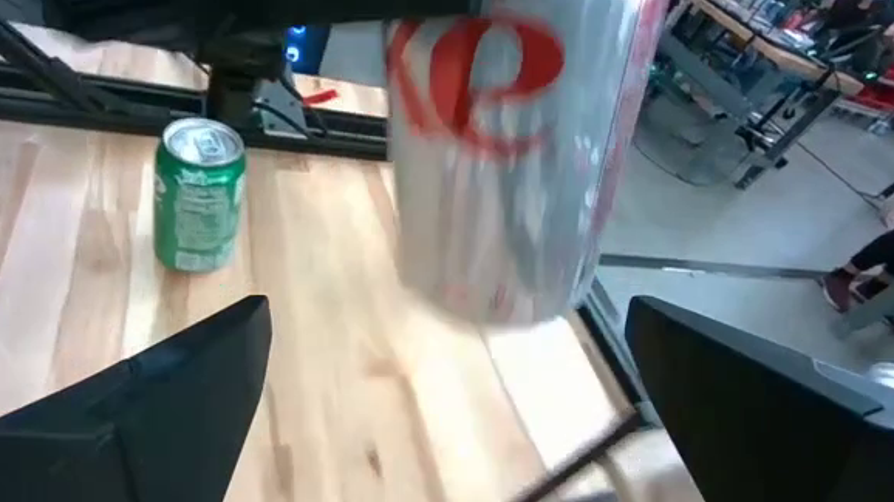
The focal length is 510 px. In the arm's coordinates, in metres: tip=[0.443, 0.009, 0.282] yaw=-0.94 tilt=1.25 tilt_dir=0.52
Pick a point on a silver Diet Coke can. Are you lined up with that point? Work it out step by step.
Silver Diet Coke can: pixel (518, 79)
Spot straight below the gripper: below the image
Offset right in the image ≈ -0.003 m
Offset up in the image ≈ 0.026 m
Image right, in the arm's axes = (cos(yaw), sin(yaw)) = (cos(-0.94), sin(-0.94)) = (0.590, -0.808)
Image up, in the arm's axes = (-sin(yaw), cos(yaw)) = (0.808, 0.590)
Move = offset right × image right + offset up × image up = -0.003 × (0.590, -0.808) + 0.026 × (0.808, 0.590) = (0.019, 0.018) m
New position = tip + move = (0.443, 0.009) + (0.019, 0.018) = (0.462, 0.027) m
Length of the move = √(0.019² + 0.018²) = 0.026 m
Lined up (within 0.02 m)? 0.026 ≥ 0.02, so no
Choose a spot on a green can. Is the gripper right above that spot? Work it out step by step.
Green can: pixel (198, 173)
Spot straight below the gripper: below the image
Offset right in the image ≈ -0.122 m
Offset up in the image ≈ 0.225 m
Image right, in the arm's axes = (cos(yaw), sin(yaw)) = (cos(-0.94), sin(-0.94)) = (0.590, -0.808)
Image up, in the arm's axes = (-sin(yaw), cos(yaw)) = (0.808, 0.590)
Move = offset right × image right + offset up × image up = -0.122 × (0.590, -0.808) + 0.225 × (0.808, 0.590) = (0.110, 0.231) m
New position = tip + move = (0.443, 0.009) + (0.110, 0.231) = (0.553, 0.240) m
Length of the move = √(0.110² + 0.231²) = 0.256 m
Lined up (within 0.02 m)? 0.256 ≥ 0.02, so no
